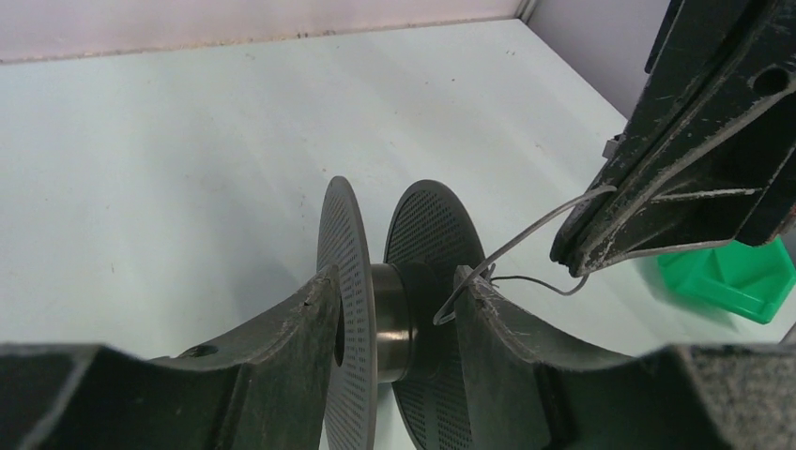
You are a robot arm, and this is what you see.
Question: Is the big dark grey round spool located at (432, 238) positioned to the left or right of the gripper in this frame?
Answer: From what I can see, right.

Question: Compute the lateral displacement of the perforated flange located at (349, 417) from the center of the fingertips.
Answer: Something like 2.5 cm left.

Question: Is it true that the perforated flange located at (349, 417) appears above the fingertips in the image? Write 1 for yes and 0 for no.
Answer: 0.

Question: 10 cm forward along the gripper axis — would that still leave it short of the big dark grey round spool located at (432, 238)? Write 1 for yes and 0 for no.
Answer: 0

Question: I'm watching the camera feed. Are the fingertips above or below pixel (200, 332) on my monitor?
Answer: In the image, the fingertips are above pixel (200, 332).

